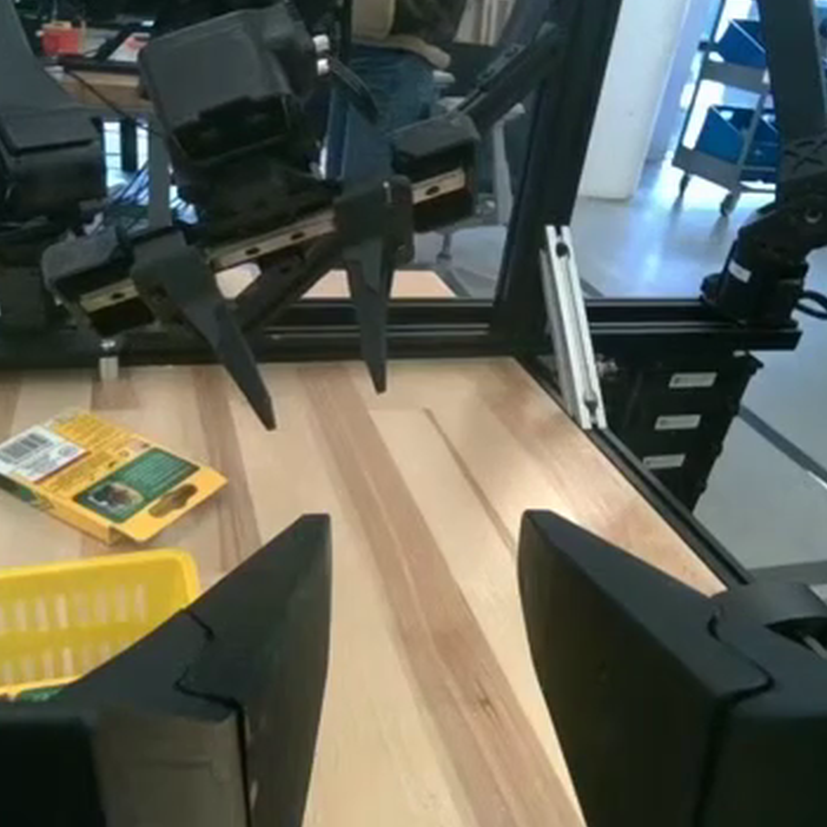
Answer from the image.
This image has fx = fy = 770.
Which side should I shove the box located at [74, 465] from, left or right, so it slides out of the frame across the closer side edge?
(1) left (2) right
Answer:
2
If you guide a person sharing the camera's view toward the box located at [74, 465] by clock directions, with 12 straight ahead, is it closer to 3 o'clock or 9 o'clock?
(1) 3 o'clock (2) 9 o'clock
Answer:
2
